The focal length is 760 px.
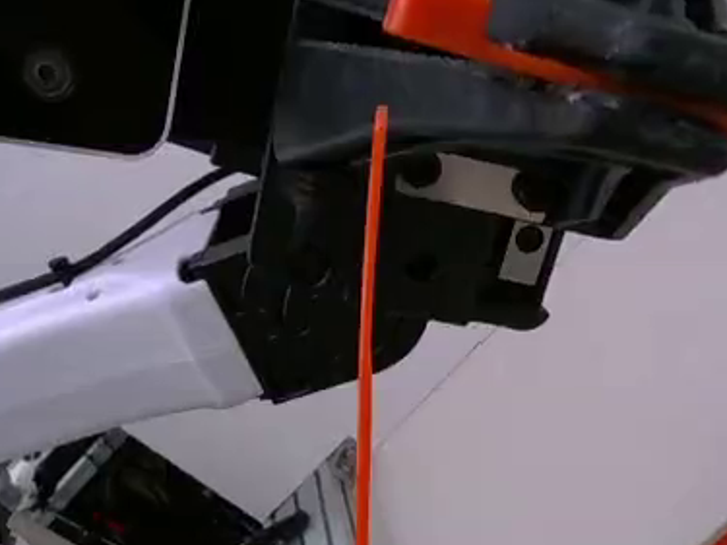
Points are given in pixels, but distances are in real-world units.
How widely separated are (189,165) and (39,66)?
66.7 centimetres

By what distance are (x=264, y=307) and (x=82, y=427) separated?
0.290 feet

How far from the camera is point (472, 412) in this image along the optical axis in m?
0.81

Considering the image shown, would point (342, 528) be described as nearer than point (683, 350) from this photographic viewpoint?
No

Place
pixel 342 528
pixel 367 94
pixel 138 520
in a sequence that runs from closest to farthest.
pixel 367 94, pixel 342 528, pixel 138 520

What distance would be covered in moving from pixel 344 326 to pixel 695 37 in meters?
0.18

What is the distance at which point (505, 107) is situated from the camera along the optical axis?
0.08 metres

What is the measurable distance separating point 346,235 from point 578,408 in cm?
59.4

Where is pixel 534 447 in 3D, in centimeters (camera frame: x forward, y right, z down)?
(69.7, 15.9, 16.2)

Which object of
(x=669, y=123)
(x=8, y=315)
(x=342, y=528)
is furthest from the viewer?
(x=342, y=528)

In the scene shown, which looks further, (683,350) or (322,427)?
(322,427)

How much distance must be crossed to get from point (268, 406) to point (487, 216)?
2.465 feet

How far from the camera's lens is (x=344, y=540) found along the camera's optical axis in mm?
764

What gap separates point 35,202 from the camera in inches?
30.14

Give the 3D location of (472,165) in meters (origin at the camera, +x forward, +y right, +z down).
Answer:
(0.132, 0.019, -0.018)

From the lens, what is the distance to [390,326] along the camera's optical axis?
0.781 ft

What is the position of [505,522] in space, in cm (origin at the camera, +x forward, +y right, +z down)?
(65.8, 12.5, 22.1)

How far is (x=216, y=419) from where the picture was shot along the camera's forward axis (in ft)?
2.86

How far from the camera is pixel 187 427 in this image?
0.87 m

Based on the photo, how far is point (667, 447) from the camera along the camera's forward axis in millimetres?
577

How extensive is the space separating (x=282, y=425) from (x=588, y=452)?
0.38 meters

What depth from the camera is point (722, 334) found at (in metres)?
0.61

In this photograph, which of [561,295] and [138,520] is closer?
[561,295]
